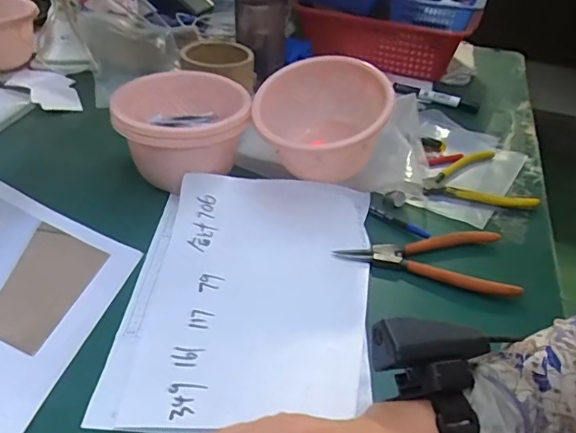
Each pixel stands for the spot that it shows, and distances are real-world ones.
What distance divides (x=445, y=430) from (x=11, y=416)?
0.948ft

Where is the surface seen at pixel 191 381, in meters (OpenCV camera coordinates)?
(-0.074, 0.126, 0.401)

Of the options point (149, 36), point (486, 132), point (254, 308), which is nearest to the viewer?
point (254, 308)

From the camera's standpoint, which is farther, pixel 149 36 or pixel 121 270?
pixel 149 36

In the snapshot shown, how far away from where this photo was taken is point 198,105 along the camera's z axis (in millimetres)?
651

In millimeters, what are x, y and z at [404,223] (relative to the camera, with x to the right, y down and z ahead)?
(127, 8, 571)

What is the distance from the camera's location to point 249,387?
0.40 m

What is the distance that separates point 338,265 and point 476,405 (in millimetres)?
228

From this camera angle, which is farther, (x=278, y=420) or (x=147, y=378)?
(x=147, y=378)

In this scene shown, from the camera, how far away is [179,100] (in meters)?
0.65

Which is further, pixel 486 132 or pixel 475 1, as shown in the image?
pixel 475 1

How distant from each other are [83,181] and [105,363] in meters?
0.30

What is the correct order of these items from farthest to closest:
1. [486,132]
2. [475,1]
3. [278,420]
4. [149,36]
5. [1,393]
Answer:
[475,1] → [149,36] → [486,132] → [1,393] → [278,420]

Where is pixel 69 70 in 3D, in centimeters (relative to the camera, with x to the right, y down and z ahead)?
(-35.7, -23.9, 85.8)

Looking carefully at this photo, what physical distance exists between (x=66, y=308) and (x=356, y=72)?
39.4cm

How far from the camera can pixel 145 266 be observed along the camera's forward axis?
0.51 metres

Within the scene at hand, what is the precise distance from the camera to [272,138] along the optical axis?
1.784 feet

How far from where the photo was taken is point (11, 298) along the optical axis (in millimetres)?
424

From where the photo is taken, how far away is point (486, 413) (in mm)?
314

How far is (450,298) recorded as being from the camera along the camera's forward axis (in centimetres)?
49.8

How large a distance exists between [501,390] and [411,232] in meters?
0.26

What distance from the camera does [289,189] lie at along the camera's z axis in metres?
0.59

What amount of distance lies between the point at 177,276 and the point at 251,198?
0.429 feet
